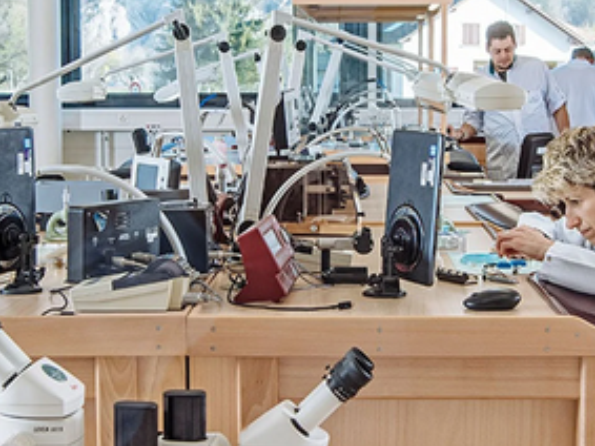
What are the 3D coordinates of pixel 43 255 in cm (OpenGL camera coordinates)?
(-58, -7, -258)

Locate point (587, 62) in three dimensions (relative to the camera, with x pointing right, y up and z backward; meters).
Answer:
(1.81, 1.00, -7.00)

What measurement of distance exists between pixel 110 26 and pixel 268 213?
24.6ft

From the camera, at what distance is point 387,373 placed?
6.18 ft

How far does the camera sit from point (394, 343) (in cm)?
185

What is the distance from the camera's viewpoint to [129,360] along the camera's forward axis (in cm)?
190

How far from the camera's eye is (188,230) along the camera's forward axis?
90.5 inches

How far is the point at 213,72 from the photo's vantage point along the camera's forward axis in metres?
5.50

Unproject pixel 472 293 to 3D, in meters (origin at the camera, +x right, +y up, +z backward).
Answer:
(0.31, -0.12, -2.01)

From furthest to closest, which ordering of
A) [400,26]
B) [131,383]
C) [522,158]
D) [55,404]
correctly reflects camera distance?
[400,26], [522,158], [131,383], [55,404]

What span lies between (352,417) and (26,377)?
2.60ft

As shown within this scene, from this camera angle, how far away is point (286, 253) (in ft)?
6.88

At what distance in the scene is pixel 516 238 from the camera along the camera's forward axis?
7.22 feet

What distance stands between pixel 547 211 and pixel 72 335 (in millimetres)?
2526

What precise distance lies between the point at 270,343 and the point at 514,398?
0.42m

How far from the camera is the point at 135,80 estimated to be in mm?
9012

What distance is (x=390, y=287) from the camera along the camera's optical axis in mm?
2040

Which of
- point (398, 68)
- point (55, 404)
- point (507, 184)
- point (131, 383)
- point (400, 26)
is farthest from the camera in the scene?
point (400, 26)

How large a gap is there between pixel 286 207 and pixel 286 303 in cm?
125

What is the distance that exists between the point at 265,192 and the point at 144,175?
561 mm

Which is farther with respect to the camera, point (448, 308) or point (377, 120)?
point (377, 120)
